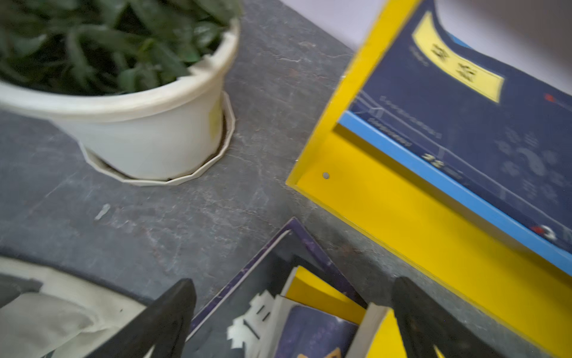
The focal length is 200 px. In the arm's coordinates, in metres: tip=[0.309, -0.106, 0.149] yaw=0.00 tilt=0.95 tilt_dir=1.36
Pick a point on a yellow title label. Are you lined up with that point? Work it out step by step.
Yellow title label: pixel (479, 78)
Going straight down, the gripper lands at: (256, 287)
Error right in the image ≈ 0.170 m
Error up in the image ≈ 0.153 m
Image right, in the arm's axes = (cos(yaw), sin(yaw)) = (cos(0.00), sin(0.00)) = (1.000, 0.000)
Image up, in the arm's axes = (-sin(yaw), cos(yaw)) = (0.000, 1.000)
Move = error right × image right + error up × image up = 0.170 × (1.000, 0.000) + 0.153 × (0.000, 1.000) = (0.170, 0.153) m
Target = tip + move = (0.309, -0.106) + (0.170, 0.153) = (0.479, 0.047) m
Distance to move = √(0.170² + 0.153²) = 0.229 m
Lined up (within 0.02 m)? 0.229 ≥ 0.02, so no
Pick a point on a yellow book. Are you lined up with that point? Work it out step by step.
Yellow book: pixel (307, 290)
Going straight down, the gripper lands at: (256, 287)
Error right in the image ≈ 0.044 m
Error up in the image ≈ -0.002 m
Image right, in the arm's axes = (cos(yaw), sin(yaw)) = (cos(0.00), sin(0.00)) = (1.000, 0.000)
Image up, in the arm's axes = (-sin(yaw), cos(yaw)) = (0.000, 1.000)
Move = error right × image right + error up × image up = 0.044 × (1.000, 0.000) + (-0.002) × (0.000, 1.000) = (0.044, -0.002) m
Target = tip + move = (0.309, -0.106) + (0.044, -0.002) = (0.353, -0.108) m
Distance to move = √(0.044² + (-0.002)²) = 0.044 m
Lined up (within 0.02 m)? 0.044 ≥ 0.02, so no
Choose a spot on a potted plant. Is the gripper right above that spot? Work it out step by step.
Potted plant: pixel (141, 115)
Going straight down, the gripper lands at: (256, 287)
Error right in the image ≈ -0.083 m
Error up in the image ≈ 0.084 m
Image right, in the arm's axes = (cos(yaw), sin(yaw)) = (cos(0.00), sin(0.00)) = (1.000, 0.000)
Image up, in the arm's axes = (-sin(yaw), cos(yaw)) = (0.000, 1.000)
Move = error right × image right + error up × image up = -0.083 × (1.000, 0.000) + 0.084 × (0.000, 1.000) = (-0.083, 0.084) m
Target = tip + move = (0.309, -0.106) + (-0.083, 0.084) = (0.226, -0.022) m
Distance to move = √((-0.083)² + 0.084²) = 0.118 m
Lined up (within 0.02 m)? 0.118 ≥ 0.02, so no
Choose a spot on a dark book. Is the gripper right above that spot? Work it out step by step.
Dark book: pixel (229, 325)
Going straight down, the gripper lands at: (256, 287)
Error right in the image ≈ -0.020 m
Error up in the image ≈ -0.026 m
Image right, in the arm's axes = (cos(yaw), sin(yaw)) = (cos(0.00), sin(0.00)) = (1.000, 0.000)
Image up, in the arm's axes = (-sin(yaw), cos(yaw)) = (0.000, 1.000)
Move = error right × image right + error up × image up = -0.020 × (1.000, 0.000) + (-0.026) × (0.000, 1.000) = (-0.020, -0.026) m
Target = tip + move = (0.309, -0.106) + (-0.020, -0.026) = (0.289, -0.132) m
Distance to move = √((-0.020)² + (-0.026)²) = 0.033 m
Lined up (within 0.02 m)? 0.033 ≥ 0.02, so no
